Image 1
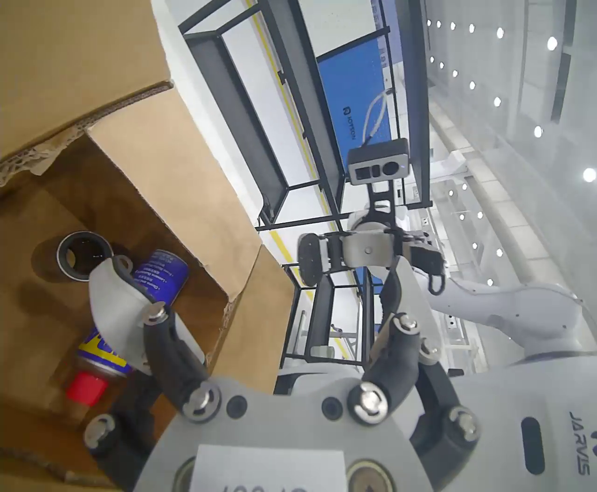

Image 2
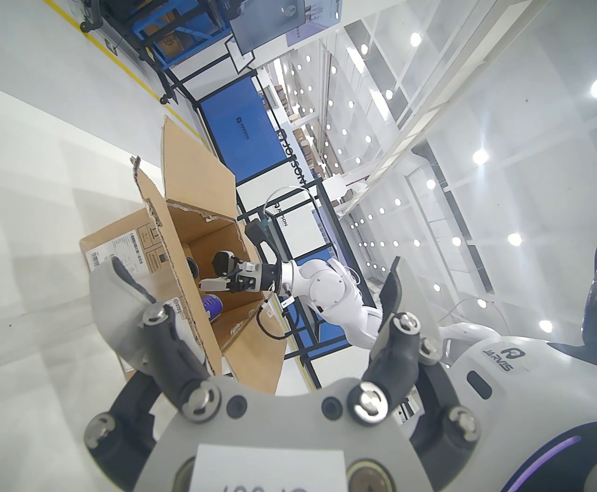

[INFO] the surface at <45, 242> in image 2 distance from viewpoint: 28.1 centimetres
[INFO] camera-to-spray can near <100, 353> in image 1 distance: 22.3 centimetres
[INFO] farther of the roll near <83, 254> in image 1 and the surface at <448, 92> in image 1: the surface at <448, 92> in image 1
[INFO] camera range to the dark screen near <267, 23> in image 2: 219.4 centimetres
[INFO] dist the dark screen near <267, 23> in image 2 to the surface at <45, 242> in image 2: 304.2 centimetres
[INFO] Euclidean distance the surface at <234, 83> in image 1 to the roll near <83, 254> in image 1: 105.0 centimetres
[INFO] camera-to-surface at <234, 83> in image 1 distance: 97.0 centimetres
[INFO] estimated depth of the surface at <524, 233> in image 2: 348.9 centimetres
